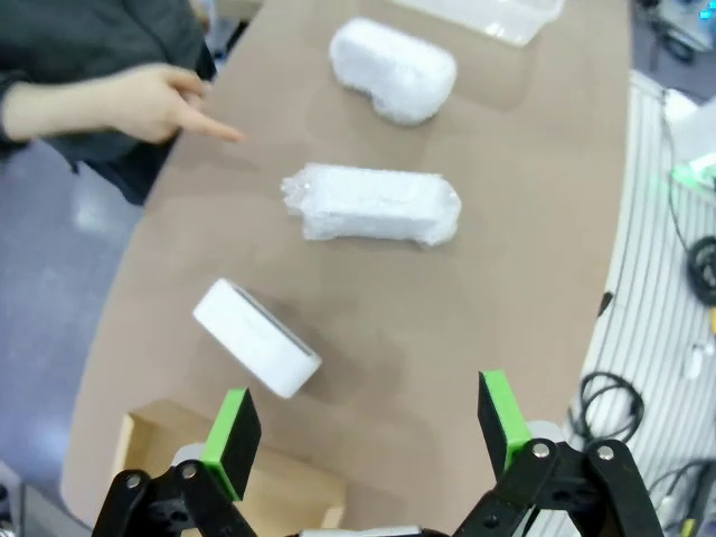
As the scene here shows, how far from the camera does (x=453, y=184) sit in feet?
1.585

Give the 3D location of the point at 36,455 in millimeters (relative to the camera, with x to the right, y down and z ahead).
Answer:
(-1475, 822, 1282)

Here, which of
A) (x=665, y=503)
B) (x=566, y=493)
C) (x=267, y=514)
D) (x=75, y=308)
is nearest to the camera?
(x=566, y=493)

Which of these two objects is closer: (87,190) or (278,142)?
(278,142)

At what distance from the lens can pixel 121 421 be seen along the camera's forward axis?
17.19 inches

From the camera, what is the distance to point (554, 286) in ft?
1.533

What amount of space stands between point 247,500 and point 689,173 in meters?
0.969

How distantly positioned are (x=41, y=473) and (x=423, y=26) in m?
2.136

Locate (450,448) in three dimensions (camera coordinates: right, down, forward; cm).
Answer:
(10.5, 20.3, 44.0)

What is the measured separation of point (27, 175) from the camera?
1477 mm

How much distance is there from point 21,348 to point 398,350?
6.060ft

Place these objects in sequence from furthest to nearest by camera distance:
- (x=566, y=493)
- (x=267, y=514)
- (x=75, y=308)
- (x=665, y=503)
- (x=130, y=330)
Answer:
(x=75, y=308) → (x=665, y=503) → (x=130, y=330) → (x=267, y=514) → (x=566, y=493)

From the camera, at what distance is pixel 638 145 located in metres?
0.650

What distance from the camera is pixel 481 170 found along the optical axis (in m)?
0.486

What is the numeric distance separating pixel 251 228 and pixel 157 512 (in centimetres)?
41.2

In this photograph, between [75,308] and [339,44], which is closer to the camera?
[339,44]

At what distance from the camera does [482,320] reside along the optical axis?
0.461 m

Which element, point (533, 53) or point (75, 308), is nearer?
point (533, 53)

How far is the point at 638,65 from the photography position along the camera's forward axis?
5.115 ft

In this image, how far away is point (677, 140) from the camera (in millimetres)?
638

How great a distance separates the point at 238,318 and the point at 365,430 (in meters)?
0.192

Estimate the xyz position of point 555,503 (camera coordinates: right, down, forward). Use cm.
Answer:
(5.0, 5.8, 8.4)

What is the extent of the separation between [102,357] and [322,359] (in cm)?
29.4
